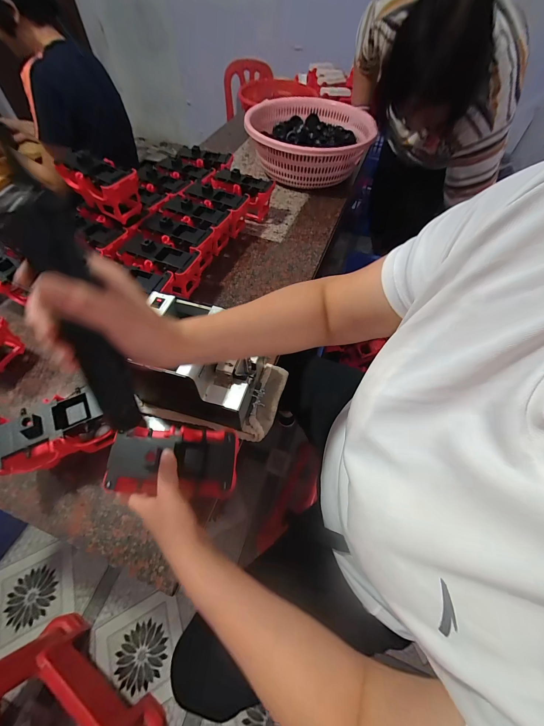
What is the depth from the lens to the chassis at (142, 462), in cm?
35.5
